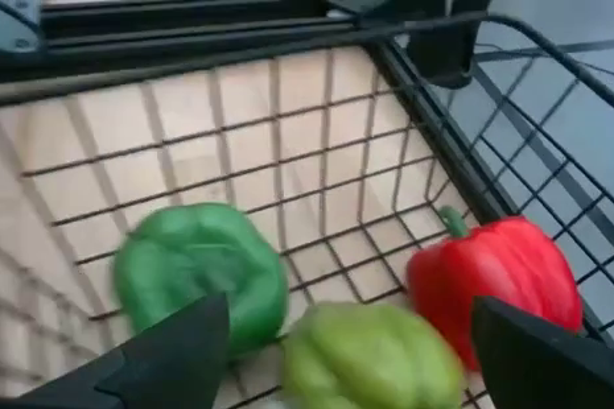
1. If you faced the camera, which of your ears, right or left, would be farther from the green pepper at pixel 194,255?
left
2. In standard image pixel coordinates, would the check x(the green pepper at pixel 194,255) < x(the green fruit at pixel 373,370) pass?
yes
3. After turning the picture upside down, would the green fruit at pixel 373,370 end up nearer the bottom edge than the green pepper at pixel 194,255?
no
